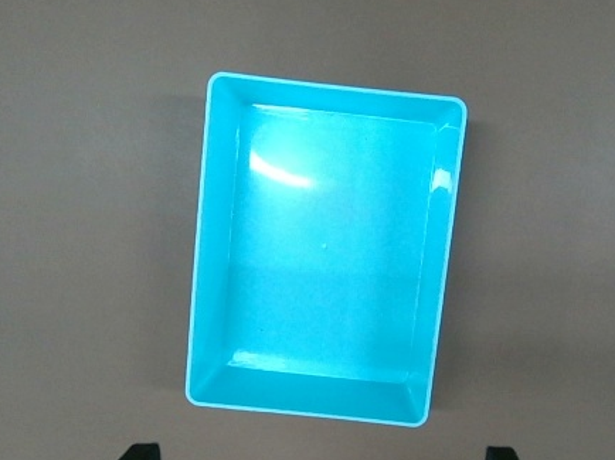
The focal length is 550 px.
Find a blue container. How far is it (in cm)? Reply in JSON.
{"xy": [329, 193], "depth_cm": 61.5}
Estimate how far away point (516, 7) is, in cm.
59.4
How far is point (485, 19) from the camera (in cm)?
59.5
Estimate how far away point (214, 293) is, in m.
0.585
